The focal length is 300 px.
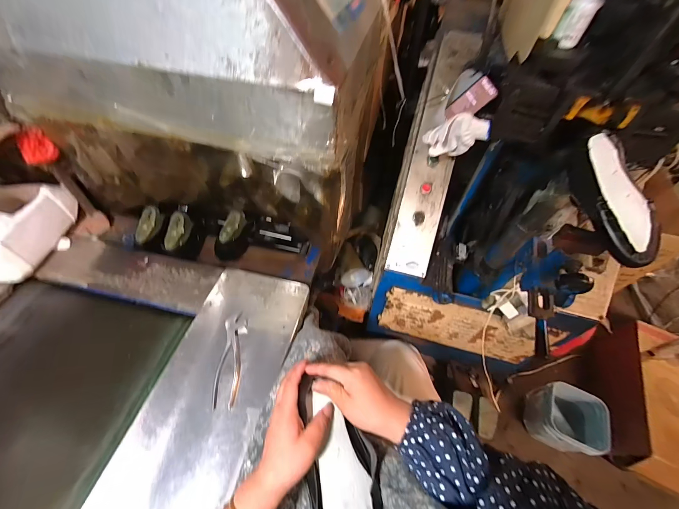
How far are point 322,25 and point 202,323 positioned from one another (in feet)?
2.008

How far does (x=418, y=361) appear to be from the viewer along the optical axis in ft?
2.125

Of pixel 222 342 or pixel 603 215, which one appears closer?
pixel 603 215

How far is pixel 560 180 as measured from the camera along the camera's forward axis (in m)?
0.648

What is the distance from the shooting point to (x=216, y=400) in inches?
22.23

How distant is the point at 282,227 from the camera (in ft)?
3.670

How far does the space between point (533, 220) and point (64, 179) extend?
123.3 centimetres

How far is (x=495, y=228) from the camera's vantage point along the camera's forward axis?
1.005 m

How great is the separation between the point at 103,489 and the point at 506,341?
1.136 m

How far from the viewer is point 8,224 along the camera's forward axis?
677mm

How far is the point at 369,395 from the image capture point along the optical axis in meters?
0.393

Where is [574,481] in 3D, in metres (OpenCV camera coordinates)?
(0.986, 0.954, 1.242)

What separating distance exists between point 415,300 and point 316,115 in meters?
0.710

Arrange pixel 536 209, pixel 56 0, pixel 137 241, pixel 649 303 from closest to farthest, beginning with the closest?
pixel 56 0 → pixel 536 209 → pixel 137 241 → pixel 649 303

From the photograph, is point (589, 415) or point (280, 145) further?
point (589, 415)

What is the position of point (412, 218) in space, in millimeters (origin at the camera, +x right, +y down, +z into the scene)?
(228, -112, 921)

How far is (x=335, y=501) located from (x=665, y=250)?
1518mm

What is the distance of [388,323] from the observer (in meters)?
1.198

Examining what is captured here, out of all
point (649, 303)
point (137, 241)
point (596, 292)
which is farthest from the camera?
point (649, 303)

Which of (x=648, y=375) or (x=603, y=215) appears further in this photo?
(x=648, y=375)

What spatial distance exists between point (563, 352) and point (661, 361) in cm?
35.1

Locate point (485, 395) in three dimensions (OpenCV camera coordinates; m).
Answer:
(0.619, 0.598, 1.253)

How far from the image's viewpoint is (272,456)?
1.200 ft
